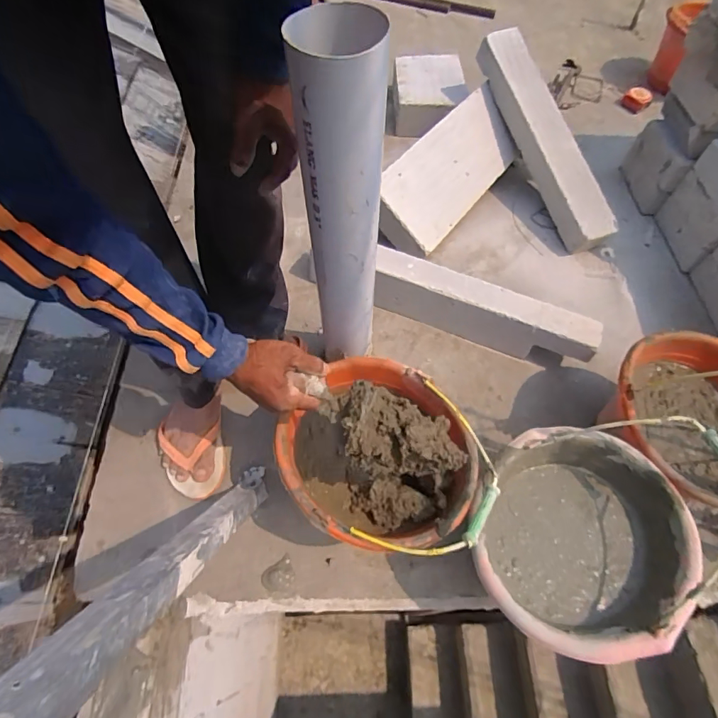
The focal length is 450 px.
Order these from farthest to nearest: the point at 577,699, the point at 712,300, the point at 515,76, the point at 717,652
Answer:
1. the point at 577,699
2. the point at 717,652
3. the point at 515,76
4. the point at 712,300

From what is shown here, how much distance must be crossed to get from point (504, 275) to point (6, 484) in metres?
1.42

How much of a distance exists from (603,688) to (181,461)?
2.20 meters

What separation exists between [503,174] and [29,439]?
1.52m

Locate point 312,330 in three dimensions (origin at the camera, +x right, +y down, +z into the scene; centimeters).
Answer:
(-10.0, -6.2, 97.1)

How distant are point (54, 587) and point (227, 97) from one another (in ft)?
4.28

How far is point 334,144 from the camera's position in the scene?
419mm

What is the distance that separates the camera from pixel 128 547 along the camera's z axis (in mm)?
739

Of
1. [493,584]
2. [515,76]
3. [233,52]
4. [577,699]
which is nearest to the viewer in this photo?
[233,52]

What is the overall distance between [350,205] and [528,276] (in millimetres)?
741

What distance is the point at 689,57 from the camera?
3.402ft

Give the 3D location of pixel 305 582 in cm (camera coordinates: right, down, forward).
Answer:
(-8.6, 35.7, 72.0)

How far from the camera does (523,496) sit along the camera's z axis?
2.224ft

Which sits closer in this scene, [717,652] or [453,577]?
[453,577]

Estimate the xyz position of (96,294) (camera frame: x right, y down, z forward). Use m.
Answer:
(-0.231, -0.057, 0.396)

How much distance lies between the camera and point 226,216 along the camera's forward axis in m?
0.69

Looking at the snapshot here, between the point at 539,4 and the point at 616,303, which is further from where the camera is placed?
the point at 539,4

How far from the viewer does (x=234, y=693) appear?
1.39m

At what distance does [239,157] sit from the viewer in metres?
0.51

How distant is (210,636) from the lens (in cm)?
113.2

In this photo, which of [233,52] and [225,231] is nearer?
[233,52]

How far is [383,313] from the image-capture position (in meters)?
0.97

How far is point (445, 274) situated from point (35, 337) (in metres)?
1.28
